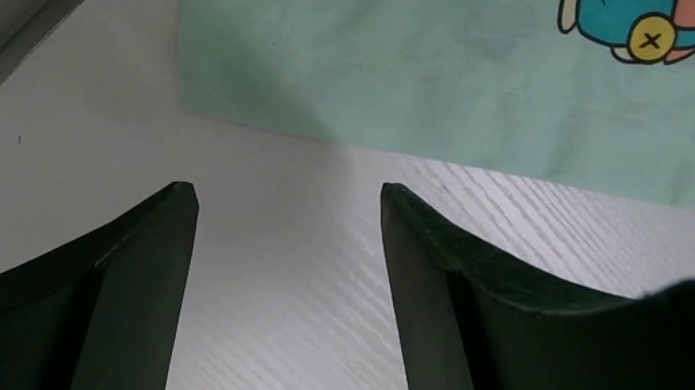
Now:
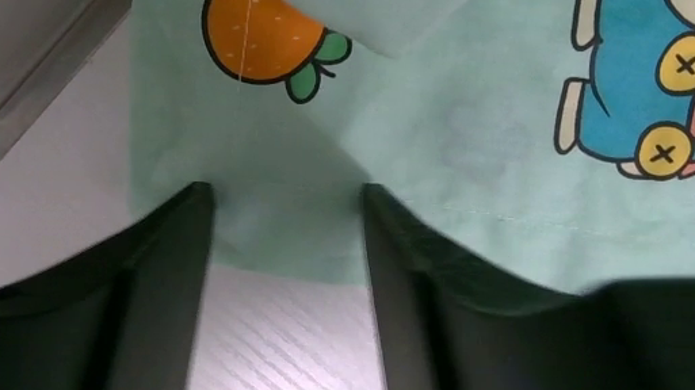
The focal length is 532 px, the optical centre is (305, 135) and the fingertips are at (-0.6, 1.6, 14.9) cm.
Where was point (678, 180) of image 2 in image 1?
[663, 65]
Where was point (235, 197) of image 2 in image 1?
[278, 62]
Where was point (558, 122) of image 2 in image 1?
[561, 5]
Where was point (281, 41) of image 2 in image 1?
out of view
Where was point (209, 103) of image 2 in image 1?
out of view
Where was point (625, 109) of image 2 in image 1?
out of view
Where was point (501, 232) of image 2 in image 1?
[510, 104]
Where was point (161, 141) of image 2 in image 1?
[215, 6]
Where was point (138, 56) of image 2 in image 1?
out of view
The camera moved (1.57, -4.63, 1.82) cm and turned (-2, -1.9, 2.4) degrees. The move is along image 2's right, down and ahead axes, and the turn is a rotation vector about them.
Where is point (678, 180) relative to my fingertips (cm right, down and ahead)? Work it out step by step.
In image 1: (663, 65)
Lens distortion: small
With the camera's turn undone = (663, 65) rotated by (2, 1.9, -2.4) degrees = (688, 28)
Parallax in y = 28 - 180 = -152 px
Pixels from centre = 28 - 135 = -107 px
Depth = (focal length * move down - pixels from centre * move ahead) / parallax = (532 * (-4.63) - (-107) * 1.82) / (-152) = (-2463.16 - (-194.74)) / (-152) = -2268.42 / (-152) = 14.9 cm
Right of the camera ≈ 10.6 cm
Down from the camera ≈ 1.3 cm
Offset = (right, down, depth) - fingertips = (10.6, 1.3, 14.9) - (-0.6, 1.6, 14.9) = (11.2, -0.3, 0.0) cm
Between the fingers? no
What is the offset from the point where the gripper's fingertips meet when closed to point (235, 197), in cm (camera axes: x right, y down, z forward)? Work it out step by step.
In image 1: (278, 62)
Lens distortion: small
With the camera's turn undone = (278, 62) rotated by (2, 1.9, -2.4) degrees = (292, 44)
Parallax in y = 44 - 197 = -153 px
Pixels from centre = 44 - 135 = -91 px
Depth = (focal length * move down - pixels from centre * move ahead) / parallax = (532 * (-4.63) - (-91) * 1.82) / (-153) = (-2463.16 - (-165.62)) / (-153) = -2297.54 / (-153) = 15.0 cm
Right of the camera = (x - centre x) * depth / focal length = (235 - 305) * 15.0 / 532 = -2.0 cm
Down from the camera = (y - centre y) * depth / focal length = (197 - 135) * 15.0 / 532 = 1.7 cm
Offset = (right, down, depth) - fingertips = (-2.0, 1.7, 15.0) - (-0.6, 1.6, 14.9) = (-1.4, 0.1, 0.1) cm
Between the fingers? yes
